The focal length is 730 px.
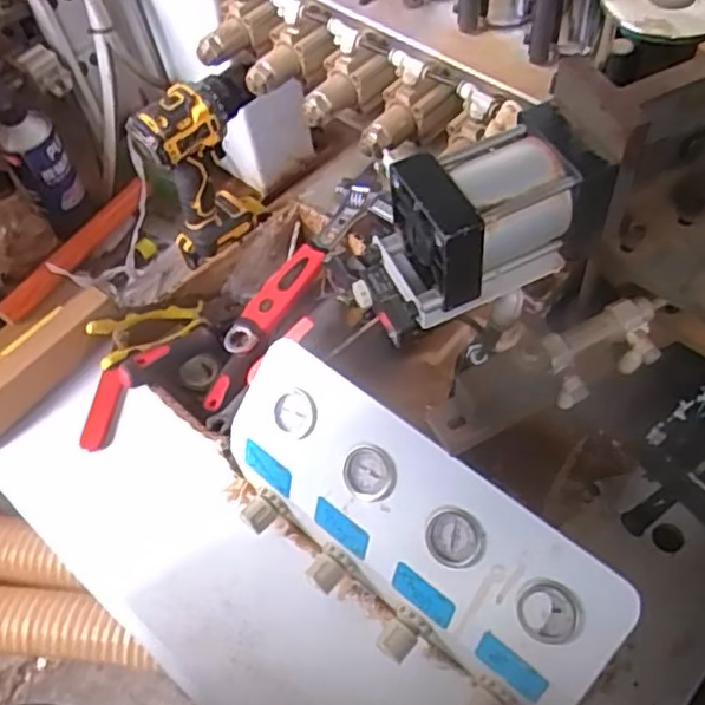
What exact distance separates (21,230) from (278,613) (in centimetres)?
56.2

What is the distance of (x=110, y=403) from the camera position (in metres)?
0.780

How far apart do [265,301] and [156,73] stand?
1.218 feet

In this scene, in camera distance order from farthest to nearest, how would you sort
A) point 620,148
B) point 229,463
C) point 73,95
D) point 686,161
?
point 73,95
point 229,463
point 686,161
point 620,148

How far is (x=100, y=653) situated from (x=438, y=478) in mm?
860

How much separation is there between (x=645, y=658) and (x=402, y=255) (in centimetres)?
42.7

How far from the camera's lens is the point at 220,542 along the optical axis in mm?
744

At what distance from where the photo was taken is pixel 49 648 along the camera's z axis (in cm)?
119.8

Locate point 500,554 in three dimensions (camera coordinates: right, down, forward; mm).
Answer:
(113, 155, 553)

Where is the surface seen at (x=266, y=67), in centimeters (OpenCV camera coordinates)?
(-7.9, -26.1, 68.7)

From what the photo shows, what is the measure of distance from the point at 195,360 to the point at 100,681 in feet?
2.356

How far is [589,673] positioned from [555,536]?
0.328ft

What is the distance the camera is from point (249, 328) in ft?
2.654

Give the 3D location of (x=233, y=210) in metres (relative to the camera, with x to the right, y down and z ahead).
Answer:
(-0.140, -0.166, 0.876)

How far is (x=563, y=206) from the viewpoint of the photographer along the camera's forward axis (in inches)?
18.21

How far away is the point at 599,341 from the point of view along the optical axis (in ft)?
1.625

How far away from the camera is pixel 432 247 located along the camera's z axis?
18.13 inches

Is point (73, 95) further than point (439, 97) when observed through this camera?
Yes

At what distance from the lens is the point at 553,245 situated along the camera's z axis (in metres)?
0.494

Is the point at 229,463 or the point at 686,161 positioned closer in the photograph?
the point at 686,161

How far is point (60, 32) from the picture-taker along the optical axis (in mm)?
915

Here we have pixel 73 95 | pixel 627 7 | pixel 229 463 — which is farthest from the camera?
pixel 73 95

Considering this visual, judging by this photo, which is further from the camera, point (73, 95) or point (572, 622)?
point (73, 95)
